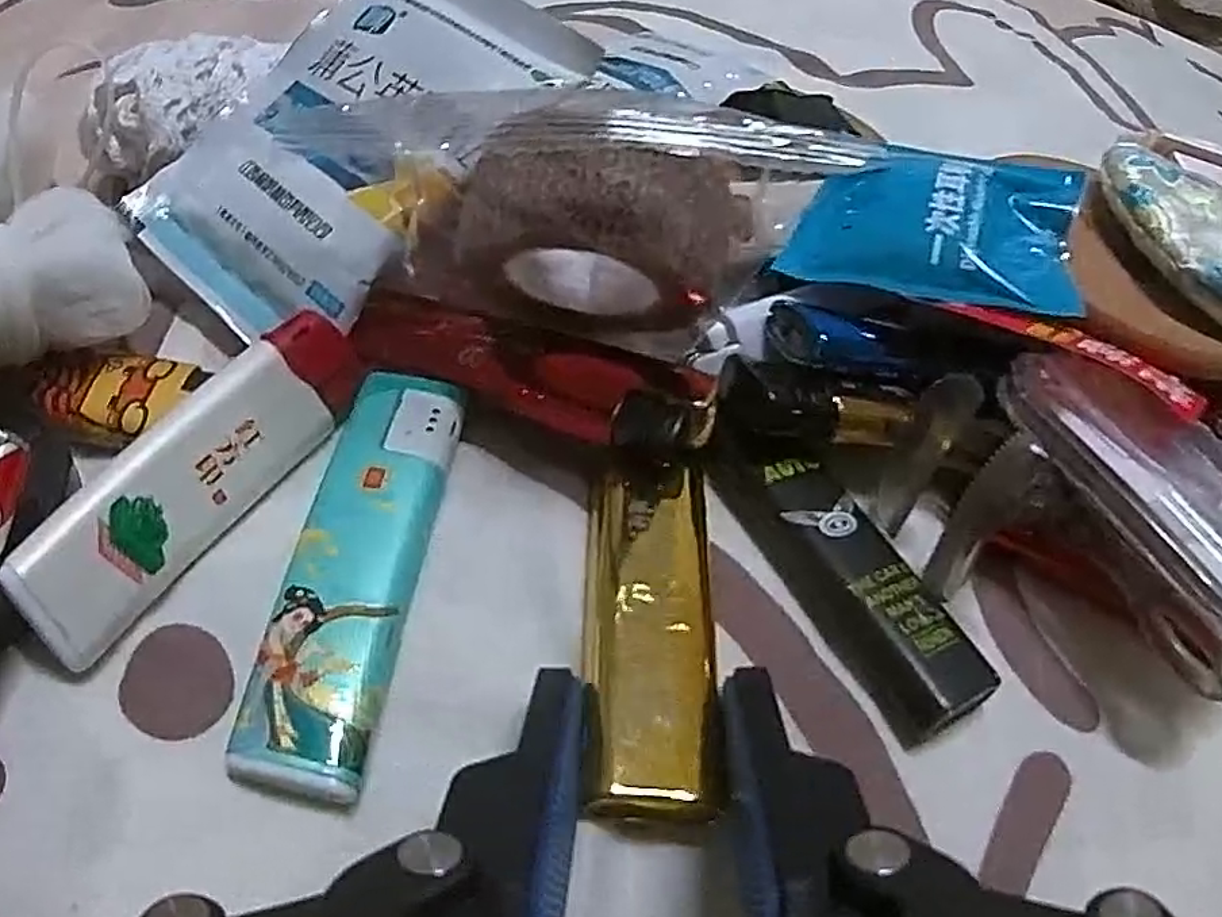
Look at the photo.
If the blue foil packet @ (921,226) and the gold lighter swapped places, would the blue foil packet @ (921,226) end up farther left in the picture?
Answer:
Yes
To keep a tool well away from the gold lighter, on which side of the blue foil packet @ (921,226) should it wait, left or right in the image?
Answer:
Right
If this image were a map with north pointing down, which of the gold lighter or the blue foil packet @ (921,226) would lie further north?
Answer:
The gold lighter
